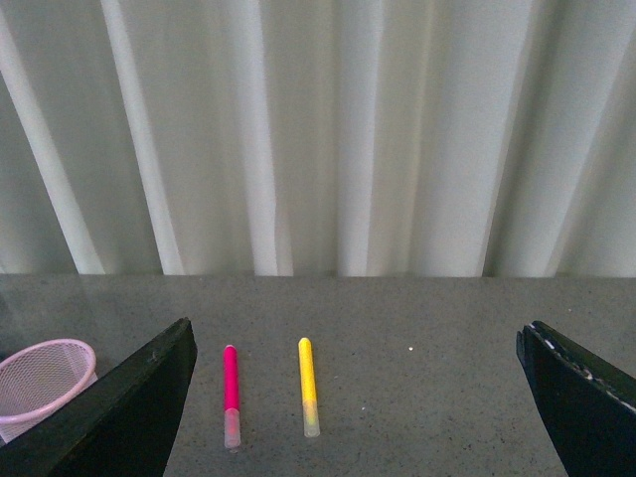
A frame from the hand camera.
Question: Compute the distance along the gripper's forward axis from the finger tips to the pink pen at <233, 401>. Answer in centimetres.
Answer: 20.7 cm

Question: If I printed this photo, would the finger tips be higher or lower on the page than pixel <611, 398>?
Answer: higher

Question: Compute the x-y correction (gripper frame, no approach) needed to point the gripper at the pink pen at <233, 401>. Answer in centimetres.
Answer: left by 10.1 cm / down by 29.3 cm

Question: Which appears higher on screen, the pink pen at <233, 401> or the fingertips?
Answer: the fingertips

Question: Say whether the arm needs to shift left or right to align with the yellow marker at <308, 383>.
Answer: left

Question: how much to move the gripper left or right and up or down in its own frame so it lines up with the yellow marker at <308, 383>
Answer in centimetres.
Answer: left by 2.0 cm / down by 29.0 cm

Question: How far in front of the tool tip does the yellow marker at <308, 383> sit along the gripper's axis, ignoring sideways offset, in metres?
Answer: 0.231 m

